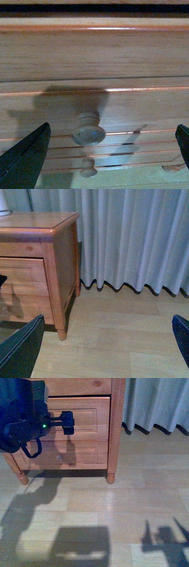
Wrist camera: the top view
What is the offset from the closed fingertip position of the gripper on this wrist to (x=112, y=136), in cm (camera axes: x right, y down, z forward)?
(0.5, 1.8, 4.9)

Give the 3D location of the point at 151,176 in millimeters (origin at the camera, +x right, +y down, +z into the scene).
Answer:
(136, 196, 368)

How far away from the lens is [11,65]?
7.1cm

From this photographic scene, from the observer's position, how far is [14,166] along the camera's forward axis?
66 mm

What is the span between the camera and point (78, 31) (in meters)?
0.06

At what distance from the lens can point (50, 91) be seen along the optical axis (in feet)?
0.29

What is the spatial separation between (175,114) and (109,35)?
89 mm

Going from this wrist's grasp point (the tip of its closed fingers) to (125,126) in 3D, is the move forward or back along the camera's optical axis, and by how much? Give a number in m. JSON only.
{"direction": "forward", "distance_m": 0.030}

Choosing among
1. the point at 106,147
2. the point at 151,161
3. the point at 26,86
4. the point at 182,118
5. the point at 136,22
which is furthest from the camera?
the point at 151,161

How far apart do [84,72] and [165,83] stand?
47 mm

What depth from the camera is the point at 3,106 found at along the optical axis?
0.312 ft

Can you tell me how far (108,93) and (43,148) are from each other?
0.05m

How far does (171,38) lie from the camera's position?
0.07 meters

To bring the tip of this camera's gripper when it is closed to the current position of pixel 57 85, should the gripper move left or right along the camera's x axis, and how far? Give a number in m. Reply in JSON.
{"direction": "left", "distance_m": 0.031}

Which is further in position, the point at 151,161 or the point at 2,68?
the point at 151,161

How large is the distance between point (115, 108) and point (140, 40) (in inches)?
2.00

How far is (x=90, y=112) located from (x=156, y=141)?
0.10 metres

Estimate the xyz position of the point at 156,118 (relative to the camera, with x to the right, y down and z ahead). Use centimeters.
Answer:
(4.9, 1.9, 12.2)

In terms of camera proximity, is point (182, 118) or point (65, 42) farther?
point (182, 118)

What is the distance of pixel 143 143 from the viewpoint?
17.3cm

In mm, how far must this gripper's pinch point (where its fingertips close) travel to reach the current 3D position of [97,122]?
12

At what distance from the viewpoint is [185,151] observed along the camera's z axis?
0.293 ft

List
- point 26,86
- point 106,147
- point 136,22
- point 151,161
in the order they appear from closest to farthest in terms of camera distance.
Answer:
point 136,22
point 26,86
point 106,147
point 151,161

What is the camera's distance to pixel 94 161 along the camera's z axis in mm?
225

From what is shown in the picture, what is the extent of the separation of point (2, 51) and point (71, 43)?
0.03m

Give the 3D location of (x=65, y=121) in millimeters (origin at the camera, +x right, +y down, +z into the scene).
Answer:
(-21, 20, 114)

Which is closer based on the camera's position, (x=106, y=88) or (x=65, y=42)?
(x=65, y=42)
